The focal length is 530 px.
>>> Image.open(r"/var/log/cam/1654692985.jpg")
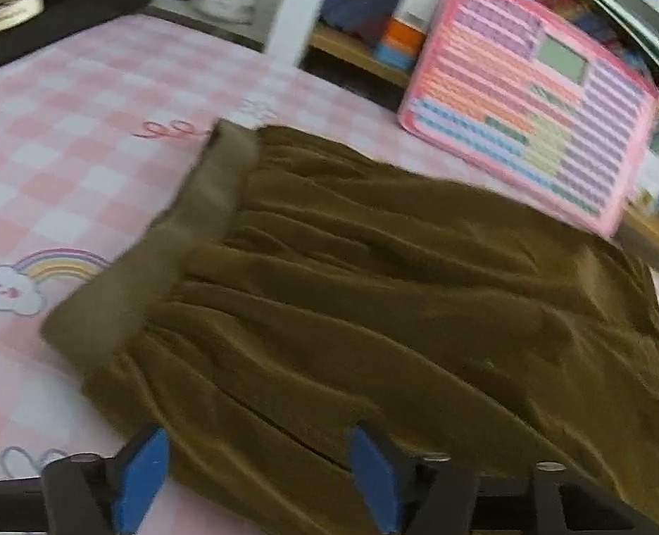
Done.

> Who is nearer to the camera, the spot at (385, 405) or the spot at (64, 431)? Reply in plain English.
It's the spot at (64, 431).
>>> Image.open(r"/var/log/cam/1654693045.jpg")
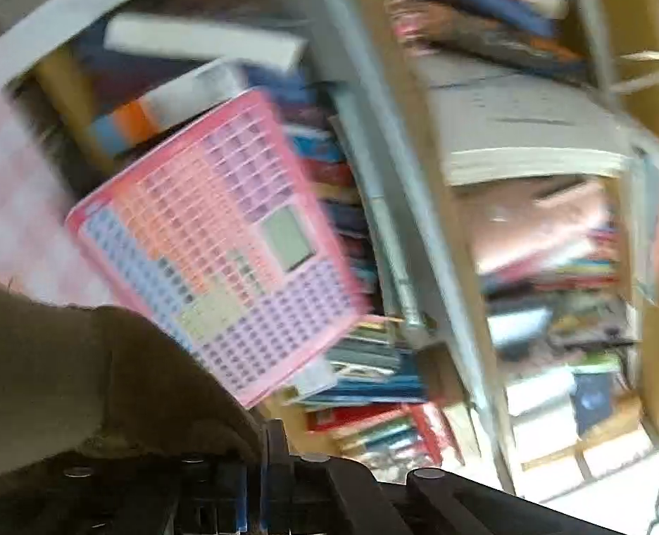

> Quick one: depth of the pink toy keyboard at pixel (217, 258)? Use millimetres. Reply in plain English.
506 mm or so.
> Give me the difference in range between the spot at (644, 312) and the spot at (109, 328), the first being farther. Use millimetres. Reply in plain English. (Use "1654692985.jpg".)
Around 260 mm, I think.
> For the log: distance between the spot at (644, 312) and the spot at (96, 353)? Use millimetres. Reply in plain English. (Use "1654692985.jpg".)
Roughly 498 mm in a straight line.
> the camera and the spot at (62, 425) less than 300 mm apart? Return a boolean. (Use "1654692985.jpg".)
true
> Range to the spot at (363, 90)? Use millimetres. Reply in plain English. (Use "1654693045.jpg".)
Estimated at 578 mm.
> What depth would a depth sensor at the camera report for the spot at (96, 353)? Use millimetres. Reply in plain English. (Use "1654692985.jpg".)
The depth is 198 mm.
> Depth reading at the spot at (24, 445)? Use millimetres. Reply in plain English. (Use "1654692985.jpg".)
Around 174 mm.
